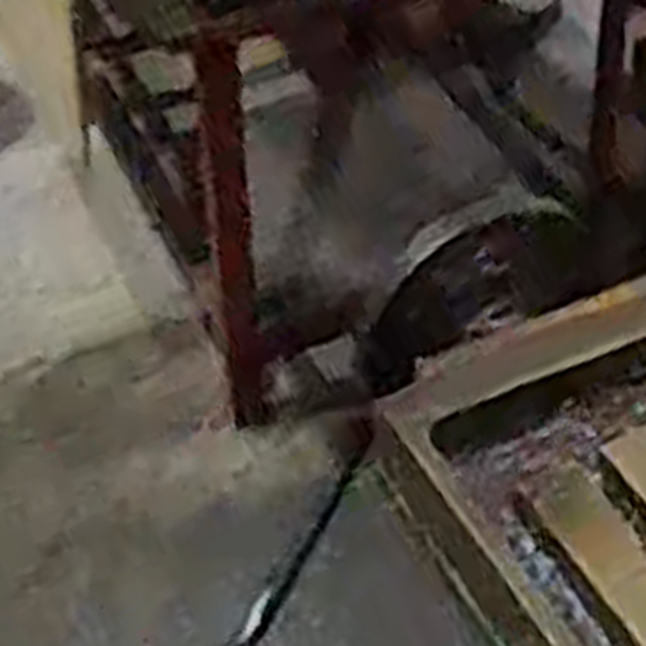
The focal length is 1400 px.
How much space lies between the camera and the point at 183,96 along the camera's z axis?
217.6cm

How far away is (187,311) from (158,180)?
381 mm

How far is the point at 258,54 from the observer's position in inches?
82.82

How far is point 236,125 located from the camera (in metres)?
2.17

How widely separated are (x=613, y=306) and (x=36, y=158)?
1.65 metres

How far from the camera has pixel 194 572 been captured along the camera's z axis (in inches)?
67.57

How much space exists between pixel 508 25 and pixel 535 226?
2.264ft

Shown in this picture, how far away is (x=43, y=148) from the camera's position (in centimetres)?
221.7

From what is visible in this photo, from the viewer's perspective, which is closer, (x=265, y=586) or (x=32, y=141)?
(x=265, y=586)

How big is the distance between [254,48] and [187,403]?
21.50 inches

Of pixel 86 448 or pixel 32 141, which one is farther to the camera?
pixel 32 141

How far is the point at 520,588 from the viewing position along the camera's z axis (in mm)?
606

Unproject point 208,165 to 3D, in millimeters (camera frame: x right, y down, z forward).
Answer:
(-180, -248, 2228)

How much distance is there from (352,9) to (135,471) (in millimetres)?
616

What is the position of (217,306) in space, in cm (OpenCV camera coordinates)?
(-14.3, -2.4, 194.1)

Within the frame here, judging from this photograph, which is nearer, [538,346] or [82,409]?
[538,346]

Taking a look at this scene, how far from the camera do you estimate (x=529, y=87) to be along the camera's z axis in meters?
2.43

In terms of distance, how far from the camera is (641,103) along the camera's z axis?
6.123 ft

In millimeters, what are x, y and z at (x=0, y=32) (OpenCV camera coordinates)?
(-477, -432, 2104)

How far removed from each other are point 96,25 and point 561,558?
158.7 centimetres

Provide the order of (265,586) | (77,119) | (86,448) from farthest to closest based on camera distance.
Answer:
(77,119) > (86,448) > (265,586)

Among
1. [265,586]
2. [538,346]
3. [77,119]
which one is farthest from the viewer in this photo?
[77,119]

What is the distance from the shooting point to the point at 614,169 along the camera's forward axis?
6.161ft
